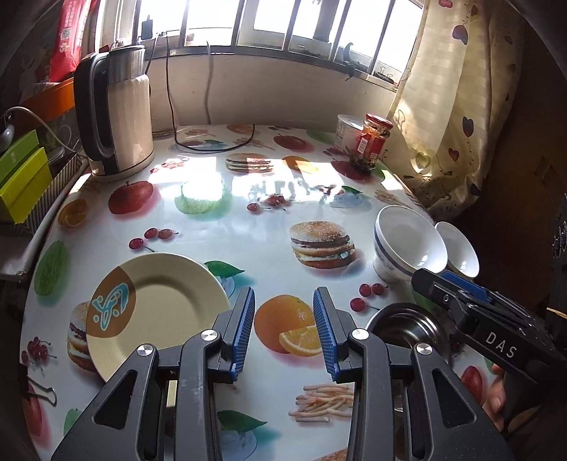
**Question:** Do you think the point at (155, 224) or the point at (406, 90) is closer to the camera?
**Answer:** the point at (155, 224)

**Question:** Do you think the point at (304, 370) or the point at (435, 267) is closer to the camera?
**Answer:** the point at (304, 370)

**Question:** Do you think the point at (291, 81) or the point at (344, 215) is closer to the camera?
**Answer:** the point at (344, 215)

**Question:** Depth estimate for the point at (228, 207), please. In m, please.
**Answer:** 0.305 m

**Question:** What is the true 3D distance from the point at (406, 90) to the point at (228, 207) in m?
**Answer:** 0.608 m

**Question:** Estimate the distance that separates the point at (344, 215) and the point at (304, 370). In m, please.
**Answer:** 0.243 m

